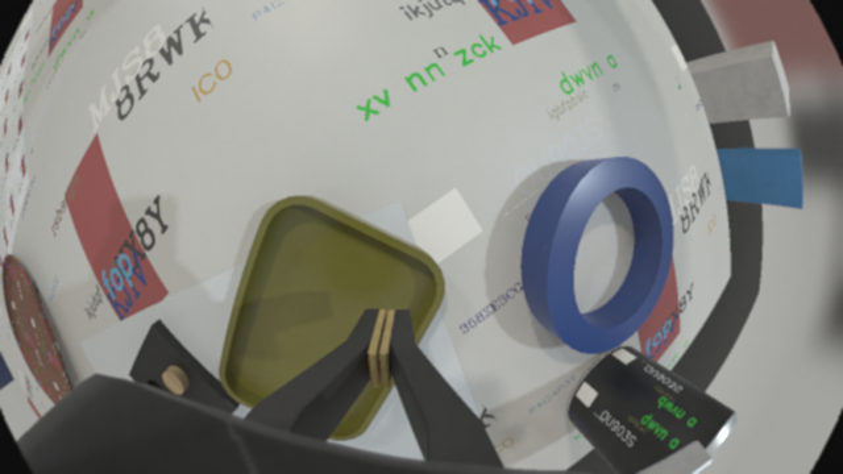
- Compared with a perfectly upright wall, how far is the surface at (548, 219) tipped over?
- 0 degrees.
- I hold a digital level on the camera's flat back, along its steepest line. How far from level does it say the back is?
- 13 degrees.
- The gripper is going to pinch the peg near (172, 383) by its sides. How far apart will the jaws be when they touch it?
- 0.015 meters.
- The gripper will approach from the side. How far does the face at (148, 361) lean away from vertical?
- 90 degrees.
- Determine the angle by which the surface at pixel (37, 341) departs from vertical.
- 90 degrees.
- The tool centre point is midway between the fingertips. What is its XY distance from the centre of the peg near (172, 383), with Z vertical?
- 0.132 meters.
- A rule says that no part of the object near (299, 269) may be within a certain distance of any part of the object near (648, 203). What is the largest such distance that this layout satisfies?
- 0.043 meters.
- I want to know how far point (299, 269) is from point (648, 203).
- 0.183 meters.
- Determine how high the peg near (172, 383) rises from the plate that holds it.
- 0.007 meters.
